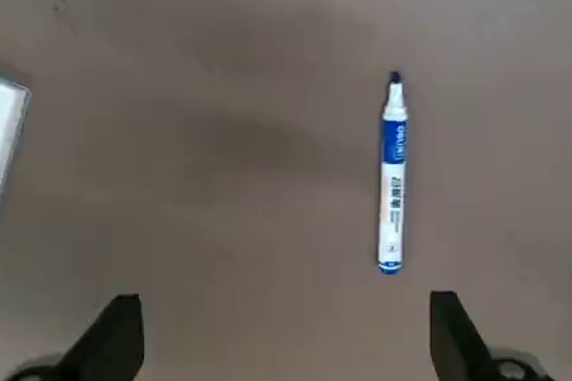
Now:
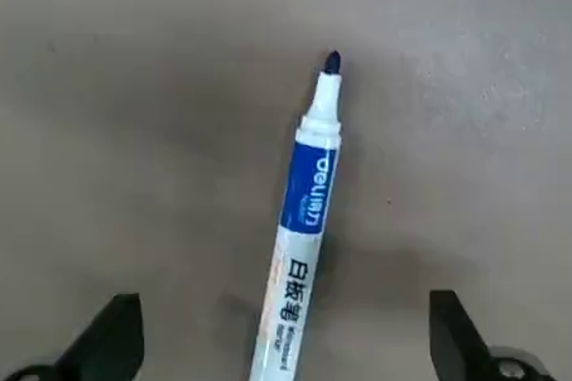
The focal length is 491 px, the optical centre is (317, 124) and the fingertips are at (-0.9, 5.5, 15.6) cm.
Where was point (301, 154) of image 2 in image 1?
[388, 125]
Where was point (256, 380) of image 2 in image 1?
[384, 238]
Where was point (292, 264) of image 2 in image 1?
[392, 179]
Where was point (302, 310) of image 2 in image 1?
[401, 203]
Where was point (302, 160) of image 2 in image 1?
[389, 128]
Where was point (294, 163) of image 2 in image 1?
[384, 130]
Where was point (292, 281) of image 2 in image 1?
[394, 189]
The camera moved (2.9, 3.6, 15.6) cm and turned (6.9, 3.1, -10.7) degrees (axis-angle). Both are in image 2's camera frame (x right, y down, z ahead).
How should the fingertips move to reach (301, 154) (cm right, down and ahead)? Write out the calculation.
In image 1: (388, 125)
Lens distortion: small
Without the rotation = (388, 125) rotated by (-6.9, -3.1, 10.7) degrees = (355, 195)
Shift in x = 355 - 301 = 54 px
Pixels from centre = 355 - 317 = 38 px
Depth = (focal length * move right - pixels from centre * move ahead) / shift = (491 * 2.9 - 38 * 15.6) / 54 = (1423.9 - 592.8) / 54 = 831.1 / 54 = 15.4 cm
Right of the camera = (x - centre x) * depth / focal length = (301 - 317) * 15.4 / 491 = -0.5 cm
Down from the camera = (y - centre y) * depth / focal length = (154 - 124) * 15.4 / 491 = 0.9 cm
From the fingertips = (right, down, depth) - fingertips = (-0.5, 0.9, 15.4) - (-0.9, 5.5, 15.6) = (0.4, -4.6, -0.2) cm
If I closed now, would that point be between the fingertips? no
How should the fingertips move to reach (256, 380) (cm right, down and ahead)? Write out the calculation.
In image 1: (384, 238)
Lens distortion: small
Without the rotation = (384, 238) rotated by (-6.9, -3.1, 10.7) degrees = (331, 310)
Shift in x = 331 - 256 = 75 px
Pixels from centre = 331 - 317 = 14 px
Depth = (focal length * move right - pixels from centre * move ahead) / shift = (491 * 2.9 - 14 * 15.6) / 75 = (1423.9 - 218.4) / 75 = 1205.5 / 75 = 16.1 cm
Right of the camera = (x - centre x) * depth / focal length = (256 - 317) * 16.1 / 491 = -2.0 cm
Down from the camera = (y - centre y) * depth / focal length = (380 - 124) * 16.1 / 491 = 8.4 cm
From the fingertips = (right, down, depth) - fingertips = (-2.0, 8.4, 16.1) - (-0.9, 5.5, 15.6) = (-1.1, 2.9, 0.5) cm
If I closed now, would that point be between the fingertips? no
